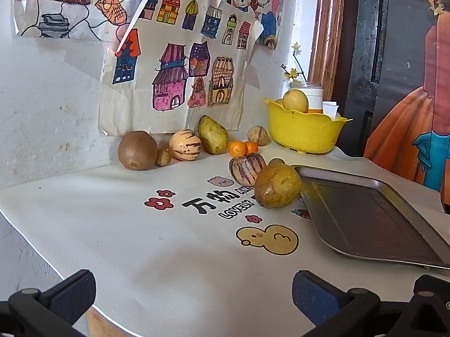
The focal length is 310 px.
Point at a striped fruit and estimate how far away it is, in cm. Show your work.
Position in the image: (185, 145)
Endpoints: (169, 145), (201, 145)
Span in pixels = 201 - 169 = 32 px
Actual span ≈ 5.1 cm
Distance from the camera = focal length * actual span / span in pixels = 310 * 5.1 / 32 = 49.4 cm
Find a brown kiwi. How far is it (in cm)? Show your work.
Position in the image: (139, 148)
Endpoints: (118, 150), (157, 150)
Span in pixels = 157 - 118 = 39 px
Actual span ≈ 5.5 cm
Distance from the camera = focal length * actual span / span in pixels = 310 * 5.5 / 39 = 43.7 cm
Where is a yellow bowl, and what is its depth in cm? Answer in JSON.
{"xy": [302, 131], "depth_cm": 62.8}
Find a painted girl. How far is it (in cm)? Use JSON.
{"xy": [439, 141], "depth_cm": 74.2}
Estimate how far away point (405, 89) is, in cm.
76.2
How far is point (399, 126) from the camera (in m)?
0.81
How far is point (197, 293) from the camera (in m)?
0.21
